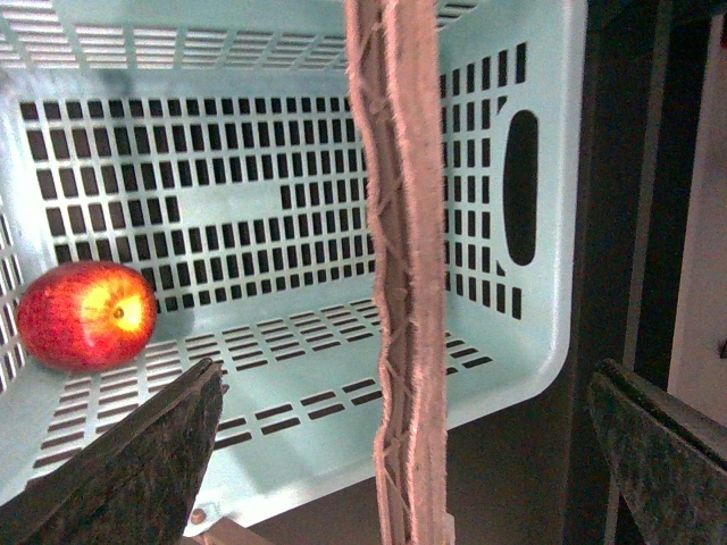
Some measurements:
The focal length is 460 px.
Input: Estimate the distance that separates pixel <632, 111> and pixel <435, 209>. Use cm. Tell me briefly.
Output: approx 54.4 cm
Input: Determine whether the light blue basket at pixel <284, 136> is positioned at a distance of less than 80 cm from the camera. Write 1 for yes and 0 for no. Answer N/A if you can't see it.
Output: 1
Input: I'd like the distance from the camera to pixel <459, 25>. Use cm. Tell me briefly.
Output: 30.9 cm, roughly.
